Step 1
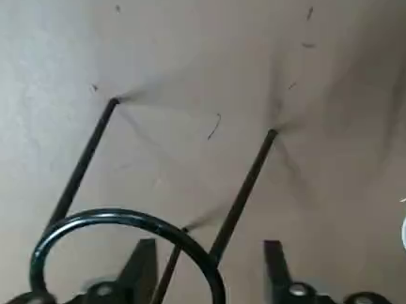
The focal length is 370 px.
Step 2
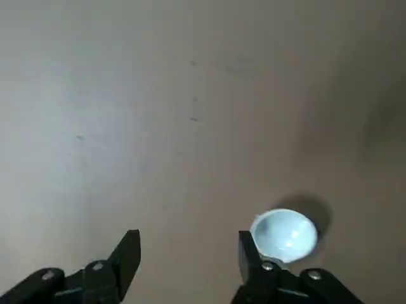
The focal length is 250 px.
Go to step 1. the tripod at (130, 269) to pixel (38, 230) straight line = 223 mm
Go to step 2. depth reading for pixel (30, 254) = 375 mm
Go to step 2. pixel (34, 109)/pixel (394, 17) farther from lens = Pixel (34, 109)
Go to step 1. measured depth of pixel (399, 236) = 266 mm
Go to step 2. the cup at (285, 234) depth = 272 mm
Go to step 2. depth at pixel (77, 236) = 345 mm
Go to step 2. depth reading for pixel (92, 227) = 334 mm
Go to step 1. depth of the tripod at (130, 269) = 126 mm
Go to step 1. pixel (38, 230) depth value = 317 mm
